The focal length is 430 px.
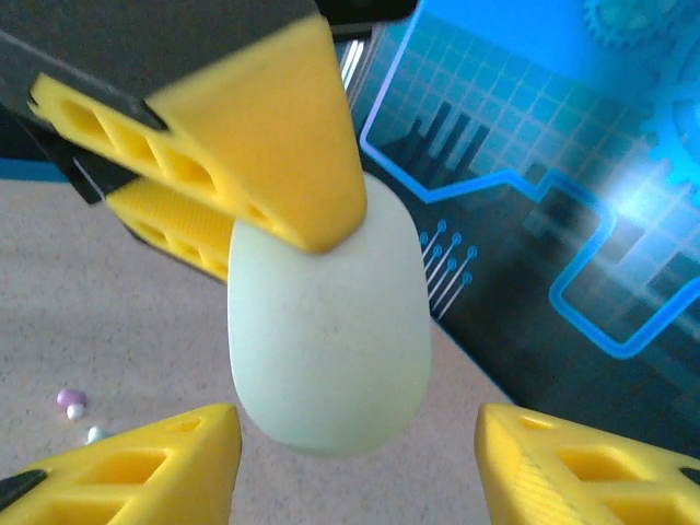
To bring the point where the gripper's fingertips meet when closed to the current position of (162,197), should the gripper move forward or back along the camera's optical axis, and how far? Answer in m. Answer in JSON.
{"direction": "forward", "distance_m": 0.017}

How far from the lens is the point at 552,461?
65 mm

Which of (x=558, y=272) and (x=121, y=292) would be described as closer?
(x=121, y=292)

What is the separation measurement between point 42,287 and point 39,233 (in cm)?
9.9

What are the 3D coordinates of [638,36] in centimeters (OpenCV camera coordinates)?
(34.9, -28.1, 51.6)

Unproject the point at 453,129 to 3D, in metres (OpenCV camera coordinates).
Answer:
(0.169, -0.228, 0.711)

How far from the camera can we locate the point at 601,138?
0.55m

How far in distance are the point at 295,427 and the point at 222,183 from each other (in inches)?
1.87

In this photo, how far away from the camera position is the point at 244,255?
81 mm

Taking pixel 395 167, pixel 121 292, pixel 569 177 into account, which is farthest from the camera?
pixel 395 167

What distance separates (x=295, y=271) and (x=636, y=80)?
61.3 centimetres

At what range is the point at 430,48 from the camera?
2.409 ft

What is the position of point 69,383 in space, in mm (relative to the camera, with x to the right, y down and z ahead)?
(-255, 105, 383)

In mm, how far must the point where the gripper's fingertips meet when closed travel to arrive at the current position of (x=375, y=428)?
8

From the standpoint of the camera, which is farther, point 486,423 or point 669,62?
point 669,62

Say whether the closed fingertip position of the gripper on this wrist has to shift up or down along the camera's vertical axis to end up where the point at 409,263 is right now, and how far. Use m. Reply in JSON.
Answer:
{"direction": "up", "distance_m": 0.035}

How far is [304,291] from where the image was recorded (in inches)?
3.17

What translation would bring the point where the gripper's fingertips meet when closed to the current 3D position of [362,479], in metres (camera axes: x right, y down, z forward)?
(0.010, 0.178, 0.332)

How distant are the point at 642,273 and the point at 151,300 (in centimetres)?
59.7

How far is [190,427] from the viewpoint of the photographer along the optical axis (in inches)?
3.14

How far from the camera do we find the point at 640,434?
0.53 metres

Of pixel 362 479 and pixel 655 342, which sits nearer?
pixel 362 479

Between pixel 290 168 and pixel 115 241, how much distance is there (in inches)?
22.47

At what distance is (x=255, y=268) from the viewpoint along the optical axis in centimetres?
8.0

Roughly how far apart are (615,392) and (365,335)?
0.60 metres

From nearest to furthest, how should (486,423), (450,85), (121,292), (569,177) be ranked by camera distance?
(486,423) → (121,292) → (569,177) → (450,85)

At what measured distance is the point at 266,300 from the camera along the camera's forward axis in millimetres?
79
